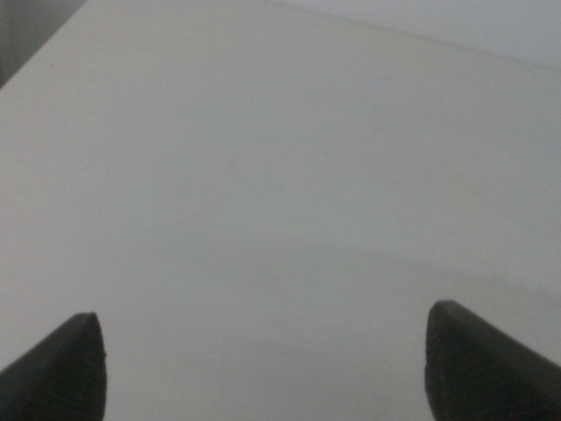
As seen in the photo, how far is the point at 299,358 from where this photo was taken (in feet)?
0.860

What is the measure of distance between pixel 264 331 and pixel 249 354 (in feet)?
0.053

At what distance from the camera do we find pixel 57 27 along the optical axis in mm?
604

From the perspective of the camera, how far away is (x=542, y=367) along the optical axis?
0.087 meters

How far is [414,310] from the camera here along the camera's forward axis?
11.81 inches

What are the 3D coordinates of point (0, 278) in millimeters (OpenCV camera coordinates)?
(-141, 35, 263)

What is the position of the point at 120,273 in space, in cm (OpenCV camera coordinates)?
(-8.5, 3.3, 27.9)

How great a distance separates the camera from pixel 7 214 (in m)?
0.294

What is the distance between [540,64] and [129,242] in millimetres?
525

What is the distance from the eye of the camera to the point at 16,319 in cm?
24.8

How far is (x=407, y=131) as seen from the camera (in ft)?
1.453

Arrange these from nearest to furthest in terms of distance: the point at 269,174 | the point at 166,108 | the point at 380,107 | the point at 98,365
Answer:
the point at 98,365
the point at 269,174
the point at 166,108
the point at 380,107

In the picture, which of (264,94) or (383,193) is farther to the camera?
(264,94)

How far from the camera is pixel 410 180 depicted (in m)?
0.392

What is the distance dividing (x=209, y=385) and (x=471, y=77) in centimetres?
43.7

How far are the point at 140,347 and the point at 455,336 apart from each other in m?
0.182

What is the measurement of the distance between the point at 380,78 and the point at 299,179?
0.628ft

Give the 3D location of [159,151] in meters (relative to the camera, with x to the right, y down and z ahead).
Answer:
(-0.083, -0.041, 0.360)

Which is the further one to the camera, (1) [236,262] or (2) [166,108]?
(2) [166,108]

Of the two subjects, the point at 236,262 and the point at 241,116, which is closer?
the point at 236,262

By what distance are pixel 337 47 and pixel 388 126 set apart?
0.470ft

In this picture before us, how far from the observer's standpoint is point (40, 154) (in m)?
0.335

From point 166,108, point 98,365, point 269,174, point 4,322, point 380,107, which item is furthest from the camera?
point 380,107
